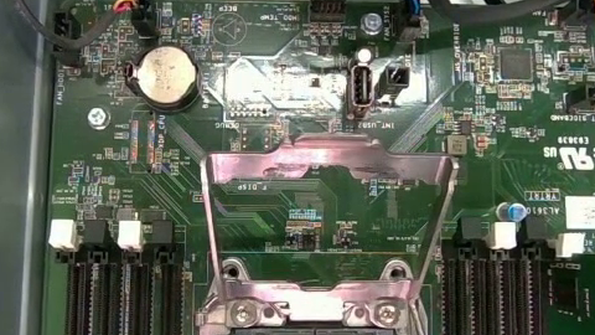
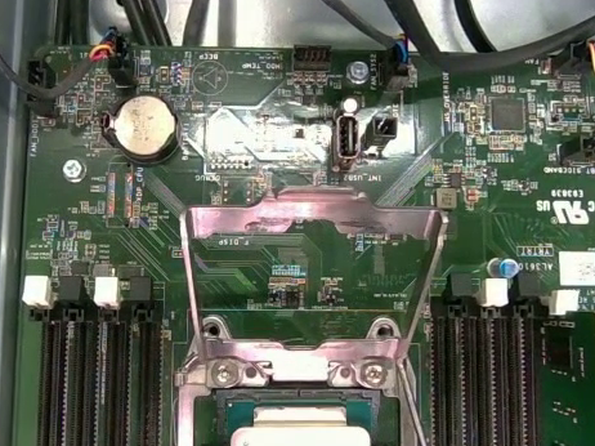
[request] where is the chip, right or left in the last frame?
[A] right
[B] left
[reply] [A]
